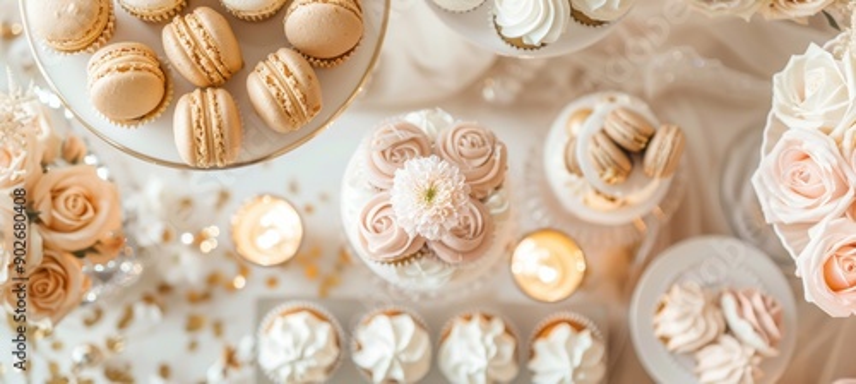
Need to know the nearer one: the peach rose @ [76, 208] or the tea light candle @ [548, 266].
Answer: The peach rose.
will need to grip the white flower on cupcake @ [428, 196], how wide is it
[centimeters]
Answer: 4.1 cm.
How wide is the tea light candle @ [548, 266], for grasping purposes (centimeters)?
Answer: 4.7 cm.
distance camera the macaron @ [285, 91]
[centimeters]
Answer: 67.9 cm.
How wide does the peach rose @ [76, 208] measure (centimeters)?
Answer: 4.9 cm.
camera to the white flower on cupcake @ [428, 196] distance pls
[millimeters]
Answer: 692 mm.
